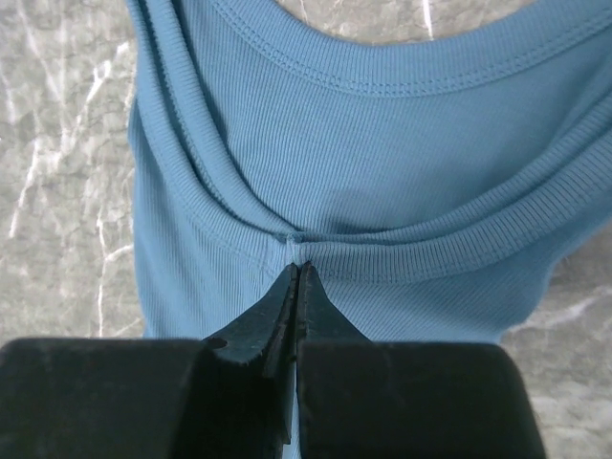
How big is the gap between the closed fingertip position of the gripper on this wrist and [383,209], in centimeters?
4.5

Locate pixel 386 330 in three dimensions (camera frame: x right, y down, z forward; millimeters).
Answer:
(32, 45, 164)

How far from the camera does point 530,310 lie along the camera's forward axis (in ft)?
0.481

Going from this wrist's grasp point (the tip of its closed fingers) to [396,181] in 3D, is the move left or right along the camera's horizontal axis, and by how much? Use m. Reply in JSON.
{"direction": "right", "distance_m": 0.039}

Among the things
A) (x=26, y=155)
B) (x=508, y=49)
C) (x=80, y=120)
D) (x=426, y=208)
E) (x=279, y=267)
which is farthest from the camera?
(x=26, y=155)

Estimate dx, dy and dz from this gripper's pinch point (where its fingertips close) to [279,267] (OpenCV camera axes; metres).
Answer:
(-0.011, 0.000, 0.028)

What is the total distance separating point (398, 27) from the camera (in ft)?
0.463

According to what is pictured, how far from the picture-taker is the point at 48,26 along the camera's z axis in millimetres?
192

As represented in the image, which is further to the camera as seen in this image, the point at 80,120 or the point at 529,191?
the point at 80,120

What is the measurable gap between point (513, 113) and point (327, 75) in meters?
0.072

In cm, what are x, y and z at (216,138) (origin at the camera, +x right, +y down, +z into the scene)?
(-4.4, -4.1, 17.1)

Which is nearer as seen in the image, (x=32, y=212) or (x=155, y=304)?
(x=155, y=304)

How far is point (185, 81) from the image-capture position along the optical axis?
0.165 metres

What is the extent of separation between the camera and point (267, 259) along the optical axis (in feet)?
0.588

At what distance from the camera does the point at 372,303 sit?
6.38 inches

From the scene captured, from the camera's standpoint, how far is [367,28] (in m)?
0.145

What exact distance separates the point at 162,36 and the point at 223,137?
49 mm

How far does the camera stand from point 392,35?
143mm

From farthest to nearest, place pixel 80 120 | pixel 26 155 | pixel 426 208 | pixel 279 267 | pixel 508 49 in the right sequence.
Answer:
pixel 26 155, pixel 80 120, pixel 279 267, pixel 426 208, pixel 508 49

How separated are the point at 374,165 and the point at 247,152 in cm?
5.8

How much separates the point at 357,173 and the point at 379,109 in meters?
0.027

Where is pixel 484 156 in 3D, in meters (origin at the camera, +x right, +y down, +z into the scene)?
(0.065, -0.027, 0.141)

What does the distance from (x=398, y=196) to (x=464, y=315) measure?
0.181ft

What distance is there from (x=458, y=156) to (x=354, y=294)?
71 mm

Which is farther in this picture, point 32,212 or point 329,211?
point 32,212

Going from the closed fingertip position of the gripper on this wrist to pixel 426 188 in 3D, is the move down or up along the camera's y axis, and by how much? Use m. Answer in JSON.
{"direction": "up", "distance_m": 0.034}

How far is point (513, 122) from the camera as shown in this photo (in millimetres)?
135
